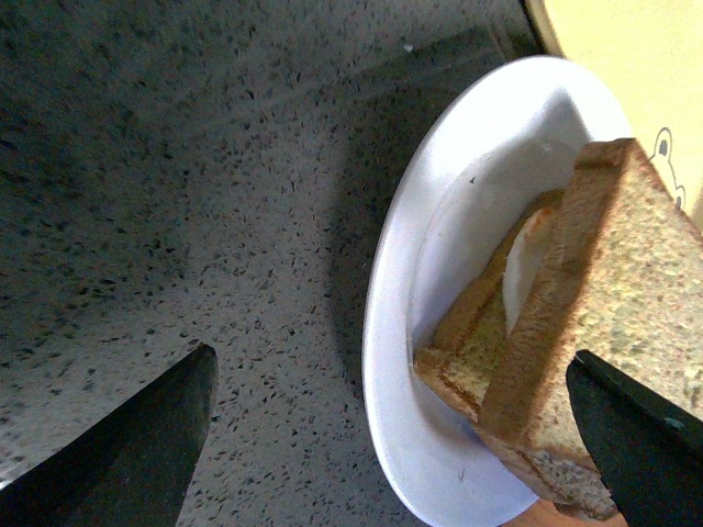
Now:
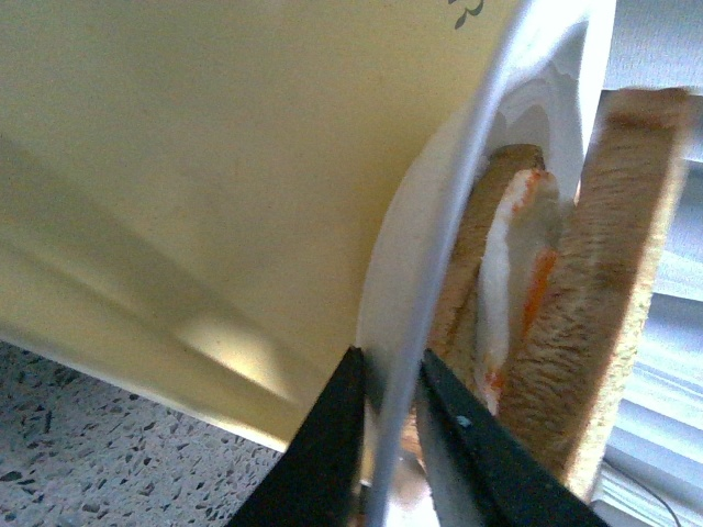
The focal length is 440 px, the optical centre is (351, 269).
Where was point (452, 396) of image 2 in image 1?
on the gripper
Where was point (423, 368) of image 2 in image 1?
on the gripper
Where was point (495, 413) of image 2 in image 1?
on the gripper
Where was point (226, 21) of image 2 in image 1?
out of view
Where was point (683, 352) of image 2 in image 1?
out of view
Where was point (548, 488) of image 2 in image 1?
on the gripper
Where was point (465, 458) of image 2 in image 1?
on the gripper
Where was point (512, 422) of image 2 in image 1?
on the gripper
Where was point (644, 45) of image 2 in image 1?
out of view
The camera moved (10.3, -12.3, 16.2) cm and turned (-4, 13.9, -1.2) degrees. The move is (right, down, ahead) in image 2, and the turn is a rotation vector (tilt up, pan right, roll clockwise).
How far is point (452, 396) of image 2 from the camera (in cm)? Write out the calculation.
In image 1: it moves with the camera, so can't triangulate
Depth by eye ≈ 8.0 cm
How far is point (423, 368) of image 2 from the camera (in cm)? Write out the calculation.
In image 1: it moves with the camera, so can't triangulate
Depth by eye ≈ 9.2 cm
